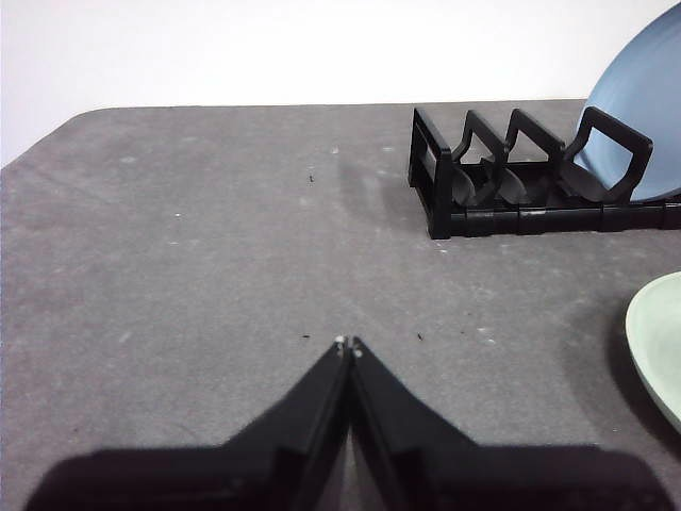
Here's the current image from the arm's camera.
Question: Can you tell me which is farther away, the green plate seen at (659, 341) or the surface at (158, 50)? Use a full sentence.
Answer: Of the green plate seen at (659, 341) and the surface at (158, 50), the camera is farther from the surface at (158, 50).

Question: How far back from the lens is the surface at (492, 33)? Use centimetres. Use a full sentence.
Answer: Looking through the camera, the surface at (492, 33) is about 71.2 centimetres away.

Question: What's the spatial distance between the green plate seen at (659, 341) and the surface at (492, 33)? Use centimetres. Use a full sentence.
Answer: The Euclidean distance from the green plate seen at (659, 341) to the surface at (492, 33) measures 57.0 centimetres.

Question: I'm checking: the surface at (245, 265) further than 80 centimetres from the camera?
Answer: No.

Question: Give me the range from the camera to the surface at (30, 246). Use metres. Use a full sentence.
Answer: The surface at (30, 246) lies at roughly 0.396 metres from the camera.

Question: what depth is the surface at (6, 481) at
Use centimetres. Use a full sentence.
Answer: The surface at (6, 481) sits 22.4 centimetres from the camera.

